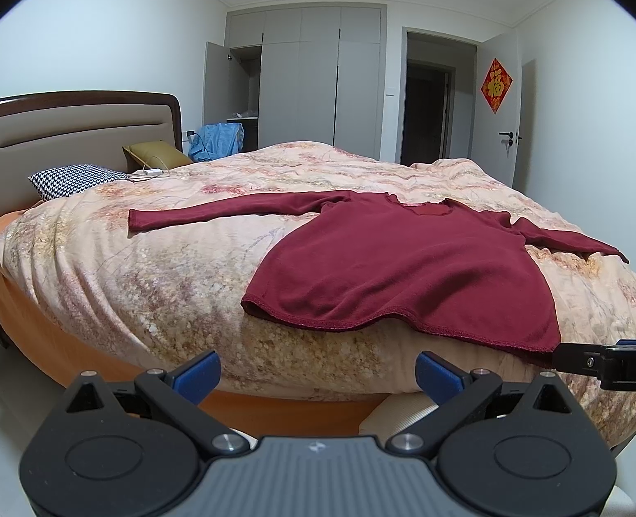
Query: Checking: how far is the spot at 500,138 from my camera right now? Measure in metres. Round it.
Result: 2.27 metres
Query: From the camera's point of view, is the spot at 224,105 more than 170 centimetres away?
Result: yes
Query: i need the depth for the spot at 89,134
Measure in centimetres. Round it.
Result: 127 centimetres
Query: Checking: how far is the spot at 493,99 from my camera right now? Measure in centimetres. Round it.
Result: 230 centimetres
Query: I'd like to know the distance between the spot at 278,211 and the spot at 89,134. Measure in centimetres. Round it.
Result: 155 centimetres
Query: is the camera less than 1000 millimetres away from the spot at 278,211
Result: yes
